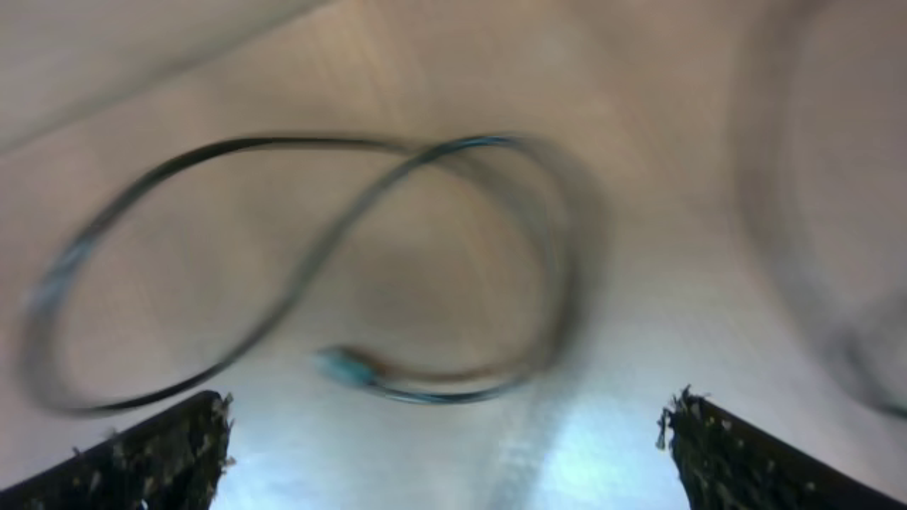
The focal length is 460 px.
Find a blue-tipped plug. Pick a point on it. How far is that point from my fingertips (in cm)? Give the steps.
Where the fingertips would meet: pixel (450, 418), depth ≈ 9.5 cm
Blue-tipped plug: pixel (345, 367), depth ≈ 24.6 cm
Ahead = object depth - fingertip depth = 24.6 - 9.5 = 15.1 cm
Right of the fingertips ≈ -5.8 cm
Down from the fingertips ≈ 2.6 cm
Total distance = √(ahead² + right² + down²) = √(15.1² + (-5.8)² + 2.6²) = 16.4 cm
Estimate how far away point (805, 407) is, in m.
0.231
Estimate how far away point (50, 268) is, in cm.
26.3
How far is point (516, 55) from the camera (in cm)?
26.0
